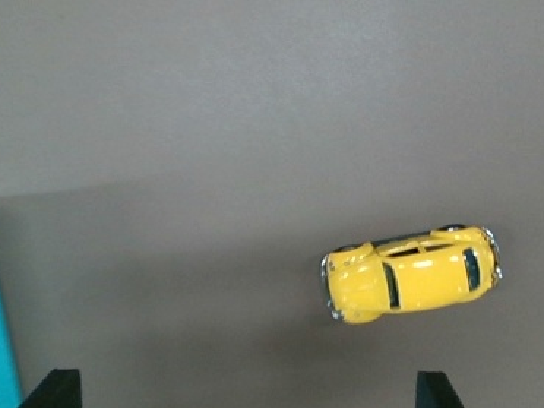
Question: How far does the camera sit from the yellow beetle car?
(A) 16.8 centimetres
(B) 33.6 centimetres
Answer: B

Question: Should the TCP slide left or right to align with the yellow beetle car?
(A) right
(B) left
Answer: A

